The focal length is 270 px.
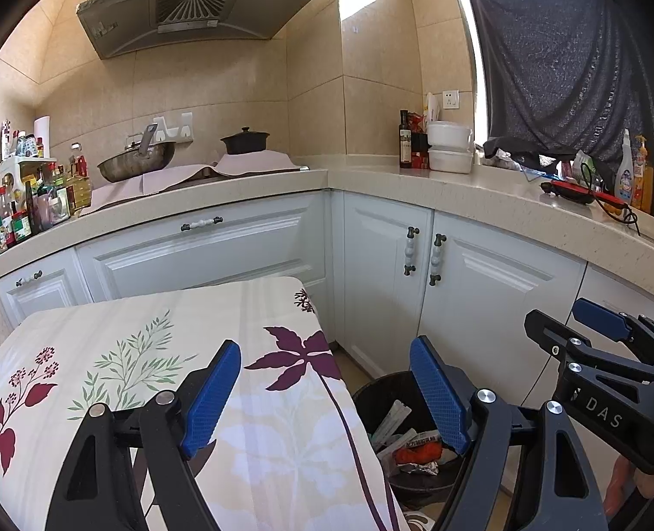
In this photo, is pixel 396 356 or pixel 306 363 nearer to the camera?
pixel 306 363

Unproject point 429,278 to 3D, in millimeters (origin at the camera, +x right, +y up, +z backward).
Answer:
(234, -29, -574)

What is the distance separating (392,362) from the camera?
77.8 centimetres

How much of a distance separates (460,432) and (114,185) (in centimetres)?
95.5

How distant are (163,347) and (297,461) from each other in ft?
0.81

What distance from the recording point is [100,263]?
51.9 centimetres

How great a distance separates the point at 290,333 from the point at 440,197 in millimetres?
372

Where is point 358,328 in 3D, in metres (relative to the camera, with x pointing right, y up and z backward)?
(0.111, -0.219, -0.904)

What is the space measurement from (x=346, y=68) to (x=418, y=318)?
87.6cm

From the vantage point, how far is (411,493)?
0.25m

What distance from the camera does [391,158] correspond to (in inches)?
38.83

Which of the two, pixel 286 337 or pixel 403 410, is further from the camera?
pixel 403 410

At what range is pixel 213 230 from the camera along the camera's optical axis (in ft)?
2.22

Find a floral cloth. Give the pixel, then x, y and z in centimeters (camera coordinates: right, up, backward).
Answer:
[148, 352], at (-24.9, -11.8, -29.3)

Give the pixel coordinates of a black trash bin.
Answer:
(376,394)

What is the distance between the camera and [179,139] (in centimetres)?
91.8

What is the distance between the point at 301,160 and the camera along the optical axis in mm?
1179

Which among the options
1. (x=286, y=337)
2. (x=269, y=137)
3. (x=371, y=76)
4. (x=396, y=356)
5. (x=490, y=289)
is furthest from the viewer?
(x=269, y=137)

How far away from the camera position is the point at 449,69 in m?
0.81
